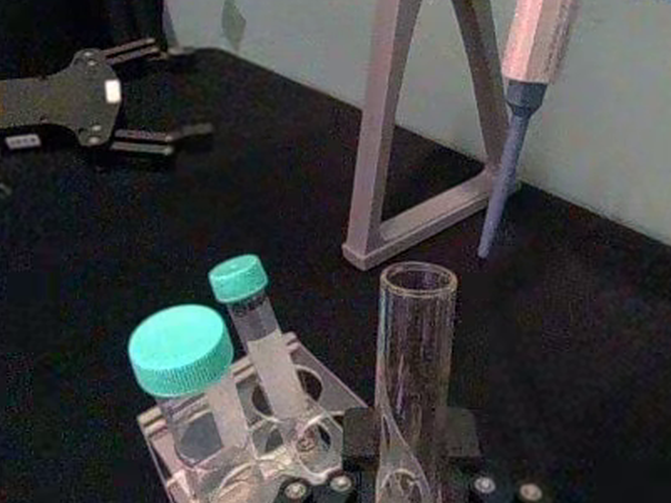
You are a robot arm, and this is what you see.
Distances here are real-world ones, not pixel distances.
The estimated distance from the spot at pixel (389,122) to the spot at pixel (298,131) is 26 cm.
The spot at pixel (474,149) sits 59 cm from the camera.
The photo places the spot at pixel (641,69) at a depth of 42 cm.
